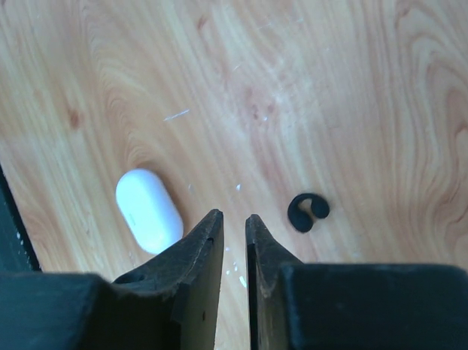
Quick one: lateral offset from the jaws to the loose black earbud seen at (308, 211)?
4.6 cm right

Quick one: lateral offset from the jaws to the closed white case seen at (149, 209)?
6.4 cm left

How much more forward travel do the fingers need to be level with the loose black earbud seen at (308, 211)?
3.6 cm

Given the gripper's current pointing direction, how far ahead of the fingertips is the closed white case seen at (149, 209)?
4.9 cm

